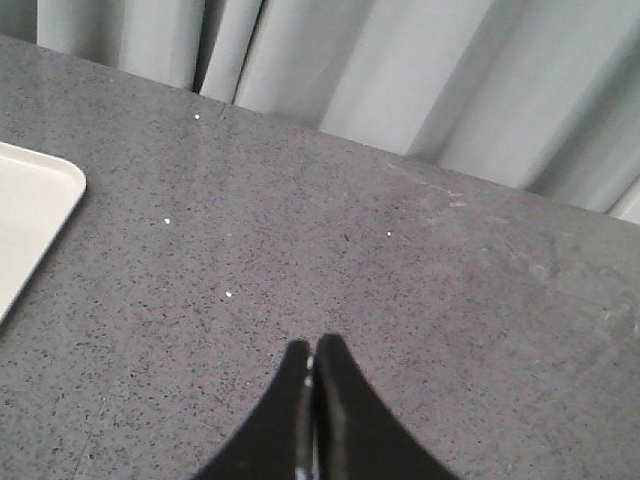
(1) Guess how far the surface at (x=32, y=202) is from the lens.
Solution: 0.465 m
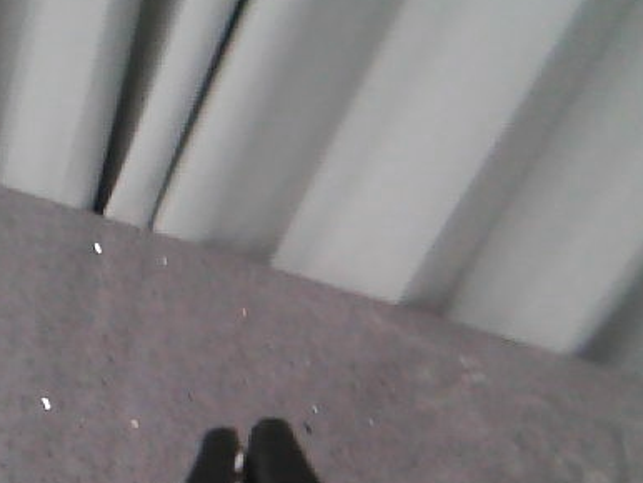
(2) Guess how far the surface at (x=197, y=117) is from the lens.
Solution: 0.669 m
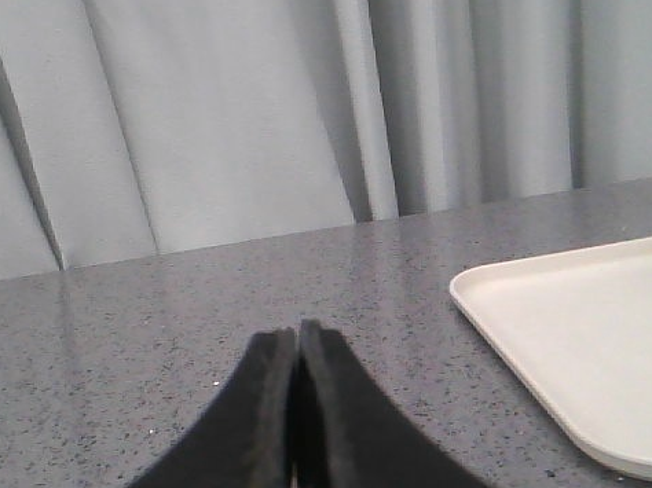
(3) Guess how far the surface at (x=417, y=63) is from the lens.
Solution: 0.626 m
